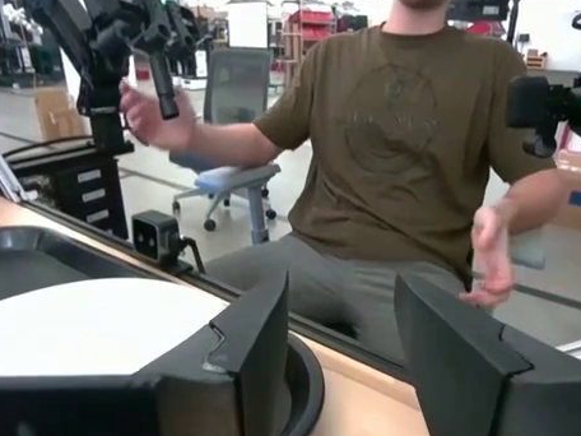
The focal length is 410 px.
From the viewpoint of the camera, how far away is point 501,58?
62.2 centimetres

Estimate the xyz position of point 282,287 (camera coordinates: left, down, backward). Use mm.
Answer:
(2, 16, -93)

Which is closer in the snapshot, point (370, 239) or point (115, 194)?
point (370, 239)

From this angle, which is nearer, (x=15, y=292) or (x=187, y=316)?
(x=187, y=316)

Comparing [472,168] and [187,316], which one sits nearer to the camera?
[187,316]

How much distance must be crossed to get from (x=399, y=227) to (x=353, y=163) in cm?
13.4

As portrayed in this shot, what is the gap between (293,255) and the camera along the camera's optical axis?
762mm

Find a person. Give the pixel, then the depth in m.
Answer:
(404, 137), 0.658 m

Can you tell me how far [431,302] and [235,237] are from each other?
7.069ft

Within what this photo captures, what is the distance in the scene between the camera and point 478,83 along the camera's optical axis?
622 millimetres

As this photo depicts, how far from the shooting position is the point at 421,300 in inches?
3.35

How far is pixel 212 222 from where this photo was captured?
236.0 cm

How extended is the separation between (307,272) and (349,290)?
0.082 meters

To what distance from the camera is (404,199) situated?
685 mm

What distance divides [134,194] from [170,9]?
222.7 cm

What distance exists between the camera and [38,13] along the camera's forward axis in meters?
0.815

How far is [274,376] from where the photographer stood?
0.083 meters

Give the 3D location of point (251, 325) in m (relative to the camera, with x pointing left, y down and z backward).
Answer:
(0.007, 0.019, -0.073)
